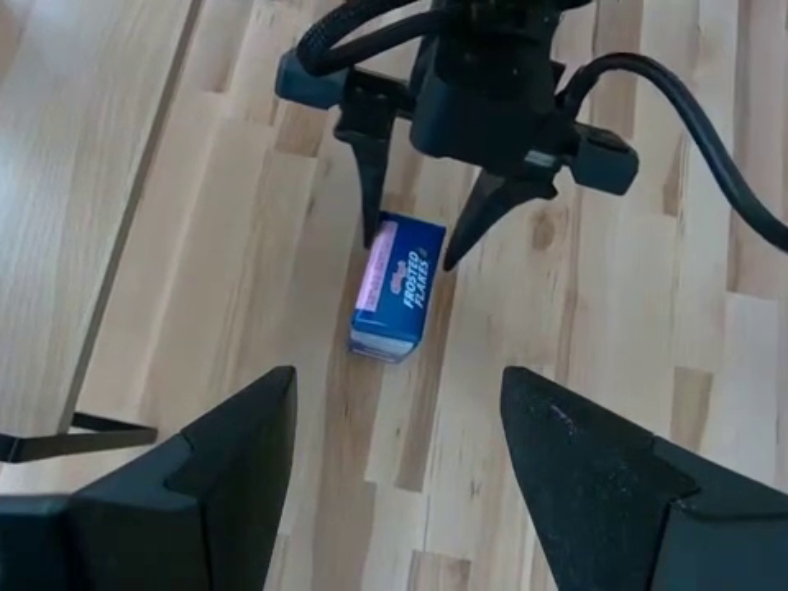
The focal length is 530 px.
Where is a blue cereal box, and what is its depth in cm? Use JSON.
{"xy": [389, 319], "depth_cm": 29.8}
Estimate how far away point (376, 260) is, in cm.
30.5
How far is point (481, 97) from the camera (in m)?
0.22
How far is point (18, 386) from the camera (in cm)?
26.4
